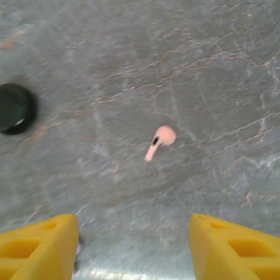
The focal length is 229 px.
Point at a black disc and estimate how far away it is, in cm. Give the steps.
Location: (12, 108)
Opposite edges: (11, 83), (11, 131)
Size in the image = 131 - 83 = 48 px
Physical size ≈ 4.5 cm
Depth = focal length * physical size / size in the image = 229 * 4.5 / 48 = 21.5 cm
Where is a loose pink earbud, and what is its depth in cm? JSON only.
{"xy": [160, 140], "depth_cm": 18.0}
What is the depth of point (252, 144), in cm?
17.5
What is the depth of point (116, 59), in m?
0.204
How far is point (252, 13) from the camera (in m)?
0.179
